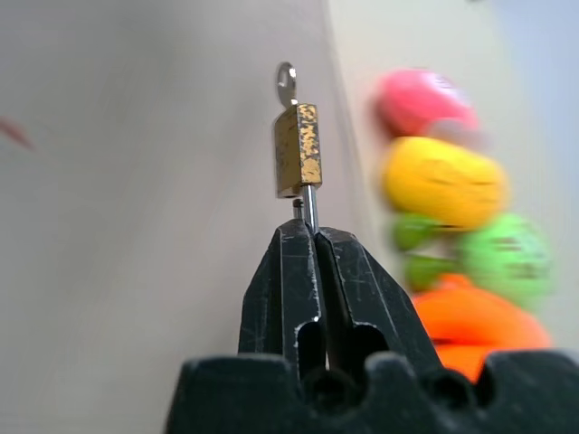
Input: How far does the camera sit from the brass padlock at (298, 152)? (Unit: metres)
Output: 0.102 m.
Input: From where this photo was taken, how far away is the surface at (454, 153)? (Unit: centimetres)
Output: 26.5 cm.
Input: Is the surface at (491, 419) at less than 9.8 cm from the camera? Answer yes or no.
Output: Yes.
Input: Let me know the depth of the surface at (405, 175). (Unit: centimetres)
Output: 25.8 cm.
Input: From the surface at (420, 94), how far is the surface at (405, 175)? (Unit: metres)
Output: 0.069 m.
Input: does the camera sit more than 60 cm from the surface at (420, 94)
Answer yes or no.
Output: No.
